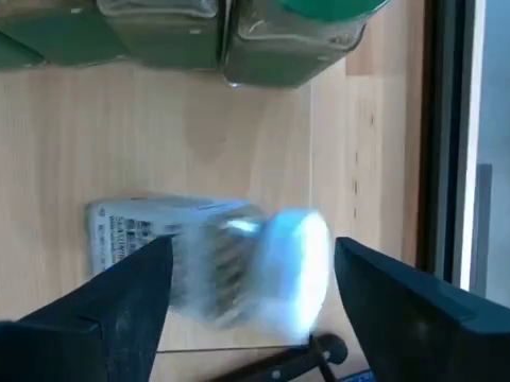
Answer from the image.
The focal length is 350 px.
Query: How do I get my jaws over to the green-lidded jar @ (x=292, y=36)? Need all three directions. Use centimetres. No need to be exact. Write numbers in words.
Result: One centimetre right; six centimetres up; one centimetre forward.
